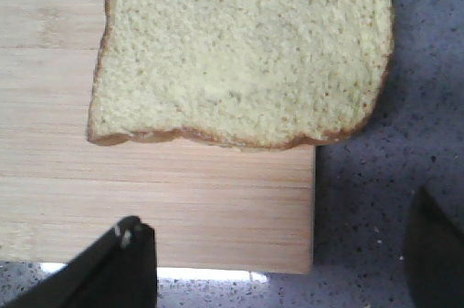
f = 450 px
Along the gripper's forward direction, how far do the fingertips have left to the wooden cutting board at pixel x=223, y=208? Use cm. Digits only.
9.6
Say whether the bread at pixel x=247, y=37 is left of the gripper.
Yep.
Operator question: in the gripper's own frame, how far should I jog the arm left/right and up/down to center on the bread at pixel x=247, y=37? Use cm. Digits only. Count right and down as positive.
[-1.4, -3.3]
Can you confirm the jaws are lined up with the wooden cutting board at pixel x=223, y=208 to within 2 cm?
Nope.
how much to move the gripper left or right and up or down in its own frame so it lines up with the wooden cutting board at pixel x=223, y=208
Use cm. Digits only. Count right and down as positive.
[-2.6, 4.7]
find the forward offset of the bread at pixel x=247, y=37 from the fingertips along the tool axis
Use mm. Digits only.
120
